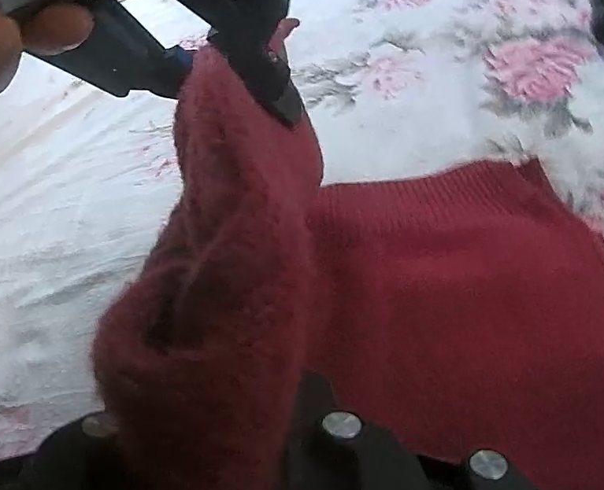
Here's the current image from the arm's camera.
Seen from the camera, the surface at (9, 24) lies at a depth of 9.7 cm.
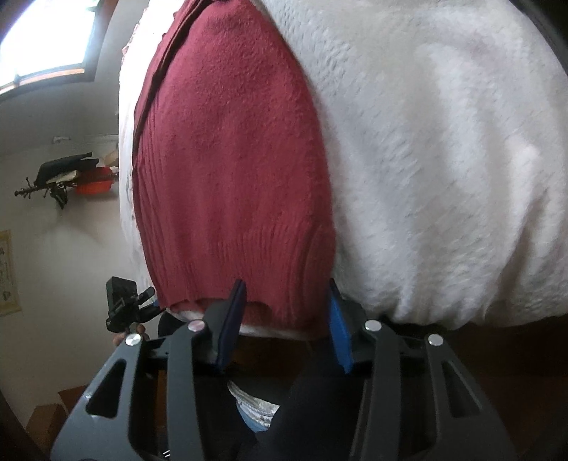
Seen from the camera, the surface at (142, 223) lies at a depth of 38.4 cm.
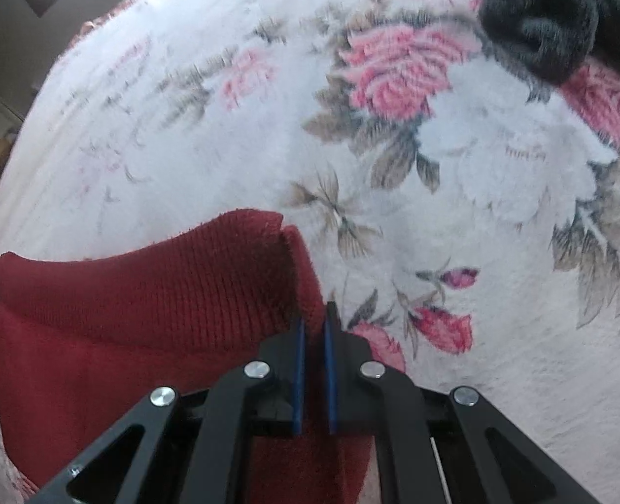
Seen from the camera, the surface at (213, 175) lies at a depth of 25.5 cm.
